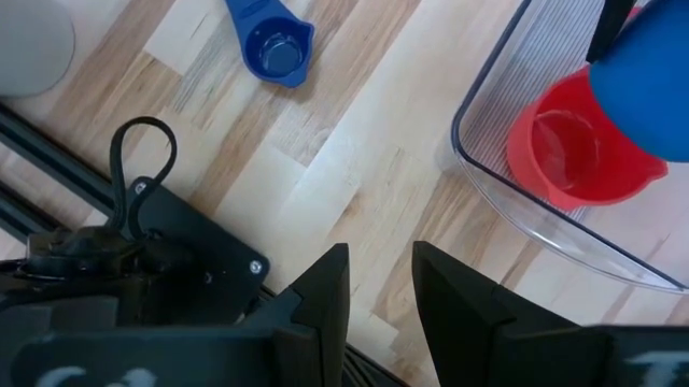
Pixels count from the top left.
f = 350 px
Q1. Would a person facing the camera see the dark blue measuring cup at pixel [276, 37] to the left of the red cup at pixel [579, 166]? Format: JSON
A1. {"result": "no"}

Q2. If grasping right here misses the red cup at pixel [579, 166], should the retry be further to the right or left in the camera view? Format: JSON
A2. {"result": "right"}

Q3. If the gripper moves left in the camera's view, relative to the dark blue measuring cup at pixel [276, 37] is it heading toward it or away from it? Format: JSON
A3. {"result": "toward it"}

